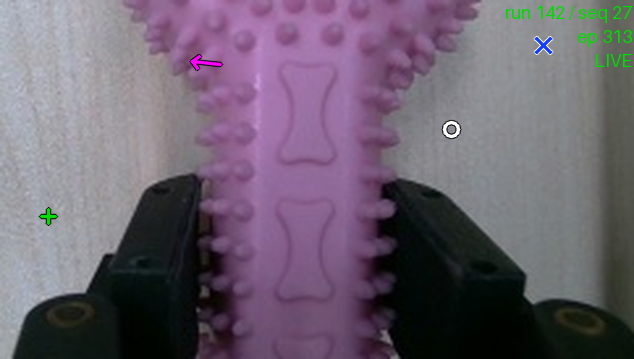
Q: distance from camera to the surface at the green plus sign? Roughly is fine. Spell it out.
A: Eleven centimetres
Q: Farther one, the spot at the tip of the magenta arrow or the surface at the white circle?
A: The surface at the white circle
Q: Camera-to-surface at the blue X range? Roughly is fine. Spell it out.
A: Twelve centimetres
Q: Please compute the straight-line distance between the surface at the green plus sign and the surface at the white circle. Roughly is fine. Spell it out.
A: Eight centimetres
